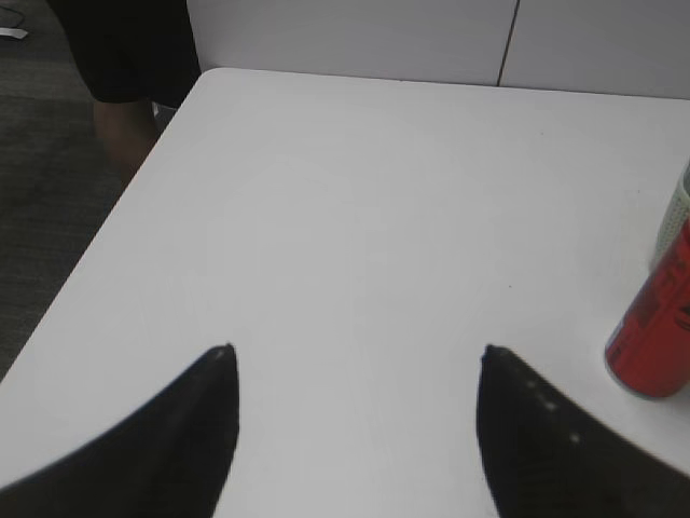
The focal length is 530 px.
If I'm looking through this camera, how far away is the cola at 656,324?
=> ~13.2 inches
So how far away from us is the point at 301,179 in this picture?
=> ~22.1 inches
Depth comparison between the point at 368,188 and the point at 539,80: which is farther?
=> The point at 539,80
